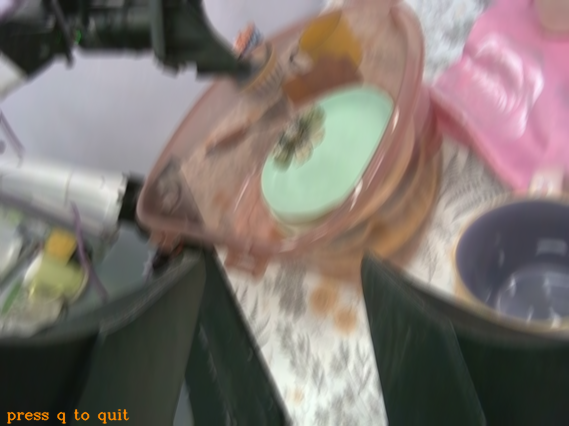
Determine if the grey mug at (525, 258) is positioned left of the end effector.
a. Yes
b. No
b
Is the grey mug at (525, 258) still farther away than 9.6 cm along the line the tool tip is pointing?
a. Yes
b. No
b
